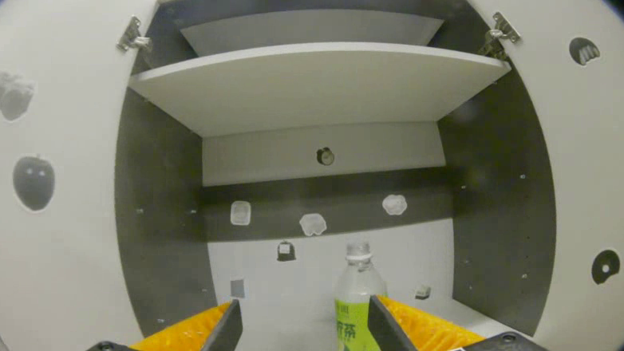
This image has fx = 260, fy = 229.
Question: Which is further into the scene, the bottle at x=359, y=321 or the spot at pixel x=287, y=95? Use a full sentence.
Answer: Between the spot at pixel x=287, y=95 and the bottle at x=359, y=321, the one that lies farther from the camera is the spot at pixel x=287, y=95.

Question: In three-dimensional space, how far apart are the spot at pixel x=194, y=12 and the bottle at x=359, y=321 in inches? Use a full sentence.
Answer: The segment joining the spot at pixel x=194, y=12 and the bottle at x=359, y=321 has a length of 19.3 in.

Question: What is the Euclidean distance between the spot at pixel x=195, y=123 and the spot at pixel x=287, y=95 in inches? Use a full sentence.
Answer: The direct distance between the spot at pixel x=195, y=123 and the spot at pixel x=287, y=95 works out to 6.5 in.

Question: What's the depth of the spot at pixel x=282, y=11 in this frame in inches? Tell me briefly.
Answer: The depth of the spot at pixel x=282, y=11 is 12.1 in.

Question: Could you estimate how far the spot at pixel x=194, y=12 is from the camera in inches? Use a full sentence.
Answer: The camera is separated from the spot at pixel x=194, y=12 by 10.4 in.

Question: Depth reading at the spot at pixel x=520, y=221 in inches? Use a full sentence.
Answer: The z-distance from the camera to the spot at pixel x=520, y=221 is 10.0 in.

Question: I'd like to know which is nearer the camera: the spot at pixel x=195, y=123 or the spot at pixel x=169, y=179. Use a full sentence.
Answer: Of the spot at pixel x=195, y=123 and the spot at pixel x=169, y=179, the lower depth value goes to the spot at pixel x=169, y=179.

